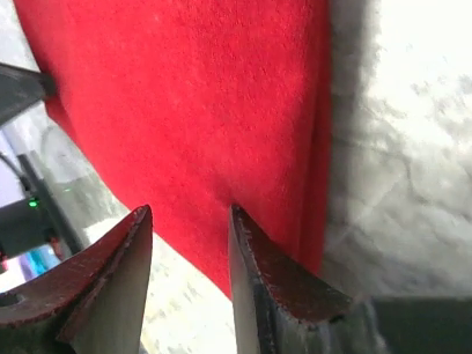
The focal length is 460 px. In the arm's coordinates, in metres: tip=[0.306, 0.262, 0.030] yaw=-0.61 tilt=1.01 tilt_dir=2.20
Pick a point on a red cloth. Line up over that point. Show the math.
Red cloth: pixel (171, 4)
Spot straight below the gripper: (214, 206)
Offset right in the image ≈ -0.017 m
Offset up in the image ≈ 0.063 m
Image right, in the arm's axes = (cos(yaw), sin(yaw)) = (cos(-0.61), sin(-0.61)) = (0.820, -0.573)
Image up, in the arm's axes = (-sin(yaw), cos(yaw)) = (0.573, 0.820)
Move = offset right * image right + offset up * image up = -0.017 * (0.820, -0.573) + 0.063 * (0.573, 0.820) = (0.022, 0.061) m
Goal = tip + move = (0.306, 0.262) + (0.022, 0.061) = (0.328, 0.323) m
Distance to move = sqrt(0.022^2 + 0.061^2) = 0.065 m
Lined up already (within 0.02 m)? 0.065 >= 0.02, so no
